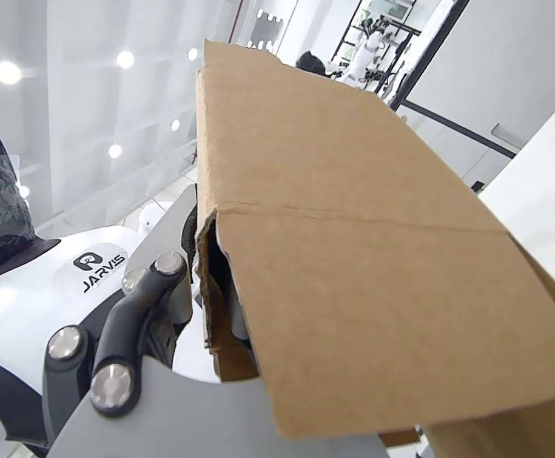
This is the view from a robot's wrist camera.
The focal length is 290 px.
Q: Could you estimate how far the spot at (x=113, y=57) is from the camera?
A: 3.66m
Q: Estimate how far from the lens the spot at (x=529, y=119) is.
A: 0.78m
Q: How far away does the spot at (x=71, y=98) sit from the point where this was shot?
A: 3.38m
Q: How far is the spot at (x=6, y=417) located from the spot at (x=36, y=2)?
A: 4.17m
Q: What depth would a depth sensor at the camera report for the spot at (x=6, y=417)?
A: 0.27m
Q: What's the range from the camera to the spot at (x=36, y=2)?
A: 2.44m
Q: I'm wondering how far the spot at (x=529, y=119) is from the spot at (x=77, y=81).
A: 4.54m
